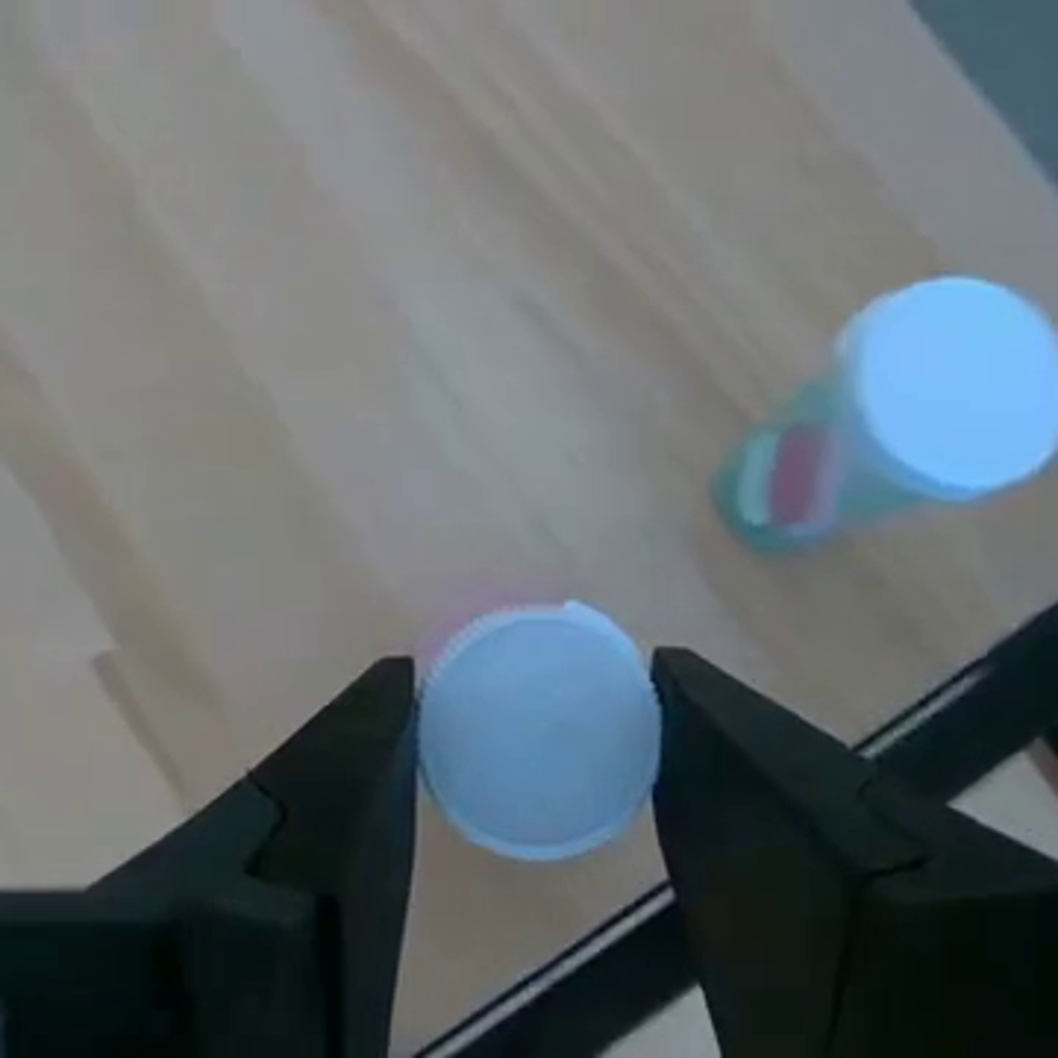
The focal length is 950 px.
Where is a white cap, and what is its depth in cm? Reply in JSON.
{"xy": [536, 727], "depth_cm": 9.7}
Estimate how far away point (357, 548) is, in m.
0.168
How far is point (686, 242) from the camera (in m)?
0.178
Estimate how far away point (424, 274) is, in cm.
17.6
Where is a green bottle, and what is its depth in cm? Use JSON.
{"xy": [900, 412], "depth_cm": 11.1}
